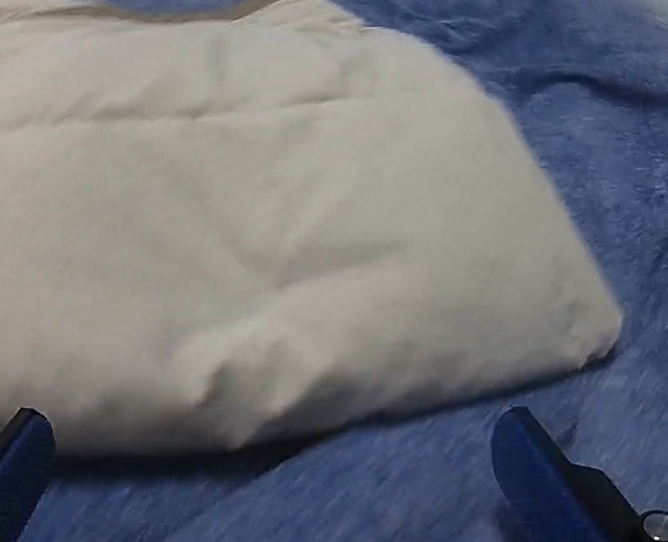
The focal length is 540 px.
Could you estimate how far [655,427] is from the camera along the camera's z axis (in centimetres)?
15.0

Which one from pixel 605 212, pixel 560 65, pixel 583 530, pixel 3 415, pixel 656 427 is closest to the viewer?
pixel 583 530

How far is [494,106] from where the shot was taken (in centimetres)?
20.3

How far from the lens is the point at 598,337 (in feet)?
0.56

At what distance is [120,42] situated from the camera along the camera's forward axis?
208mm

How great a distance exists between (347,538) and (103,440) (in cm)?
7.4

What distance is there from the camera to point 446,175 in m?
0.17

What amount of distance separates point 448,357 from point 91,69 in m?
0.17

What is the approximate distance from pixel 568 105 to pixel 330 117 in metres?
0.20

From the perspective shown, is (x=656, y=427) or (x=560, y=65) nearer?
(x=656, y=427)

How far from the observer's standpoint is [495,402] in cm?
16.7

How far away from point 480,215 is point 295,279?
0.205 feet

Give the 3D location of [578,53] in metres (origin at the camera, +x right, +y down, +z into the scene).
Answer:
(0.197, -0.169, 0.372)

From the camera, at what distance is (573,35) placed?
1.258ft

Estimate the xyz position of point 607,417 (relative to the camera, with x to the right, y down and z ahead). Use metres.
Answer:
(0.091, 0.047, 0.157)

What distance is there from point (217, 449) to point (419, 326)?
0.229ft

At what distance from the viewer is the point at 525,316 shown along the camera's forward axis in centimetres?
16.1

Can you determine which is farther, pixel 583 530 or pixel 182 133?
pixel 182 133

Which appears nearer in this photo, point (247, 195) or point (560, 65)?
point (247, 195)

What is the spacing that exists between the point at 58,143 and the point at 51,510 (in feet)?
0.40

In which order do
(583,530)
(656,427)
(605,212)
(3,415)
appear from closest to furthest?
1. (583,530)
2. (3,415)
3. (656,427)
4. (605,212)

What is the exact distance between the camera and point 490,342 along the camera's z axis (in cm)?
15.8

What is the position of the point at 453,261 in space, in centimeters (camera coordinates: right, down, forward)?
(3.6, -0.3, 15.9)
